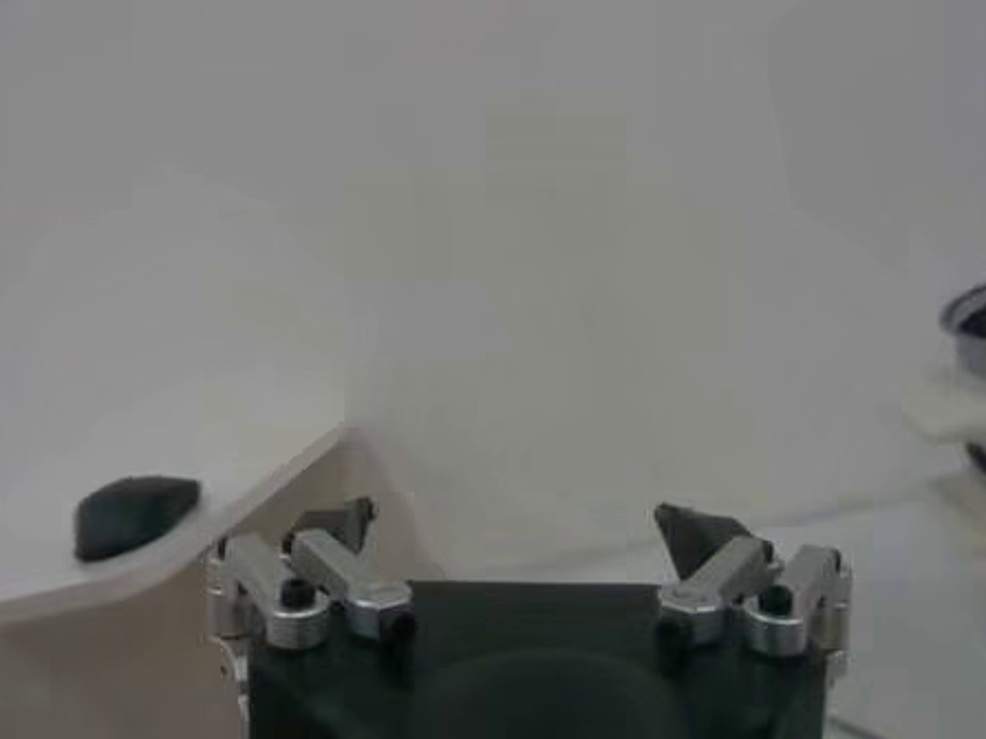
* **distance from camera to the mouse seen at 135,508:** 48.0 cm.
